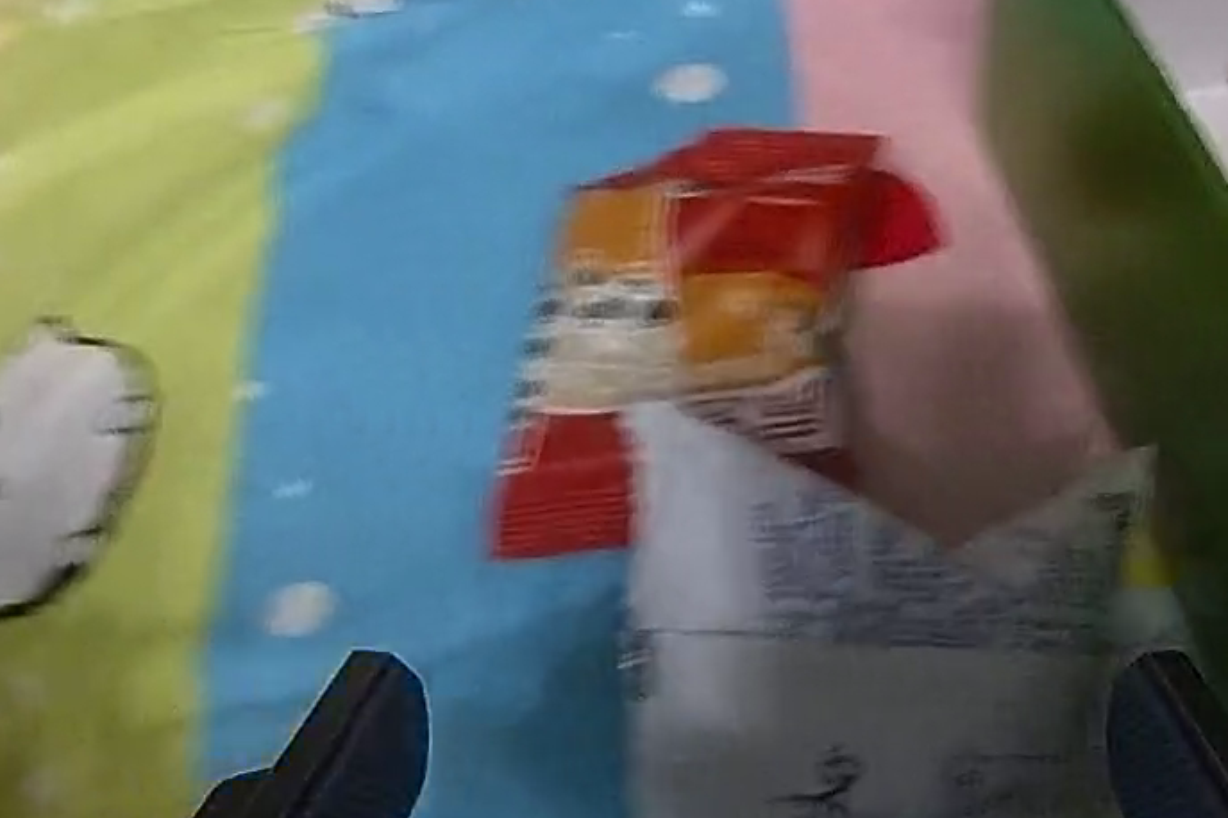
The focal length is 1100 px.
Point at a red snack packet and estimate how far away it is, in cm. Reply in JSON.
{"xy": [701, 268], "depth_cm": 18.5}
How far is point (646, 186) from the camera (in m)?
0.197
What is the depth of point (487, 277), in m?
0.210
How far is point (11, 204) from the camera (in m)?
0.238
